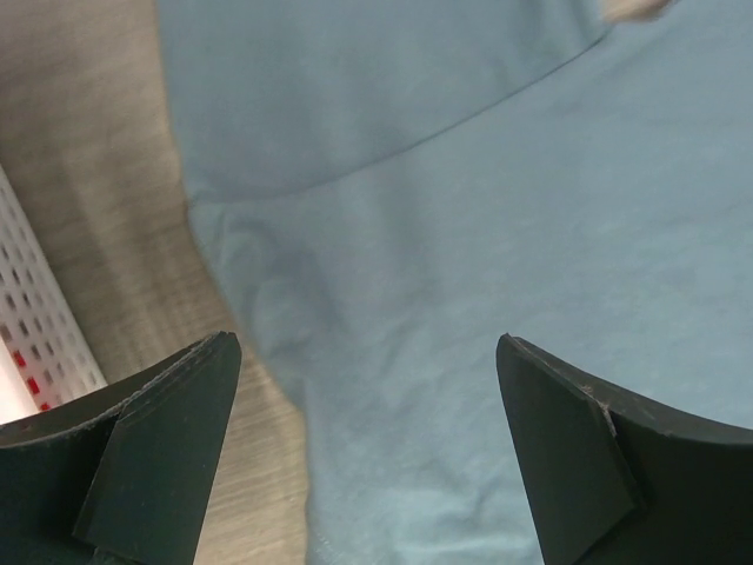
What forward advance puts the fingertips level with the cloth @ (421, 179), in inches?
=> ~4.3 in
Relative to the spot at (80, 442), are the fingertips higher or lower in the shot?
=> Higher
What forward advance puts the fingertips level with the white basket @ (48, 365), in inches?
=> ~0.5 in
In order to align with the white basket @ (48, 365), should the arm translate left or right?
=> Left
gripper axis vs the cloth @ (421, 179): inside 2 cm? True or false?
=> False
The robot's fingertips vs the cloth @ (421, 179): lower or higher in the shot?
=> Lower
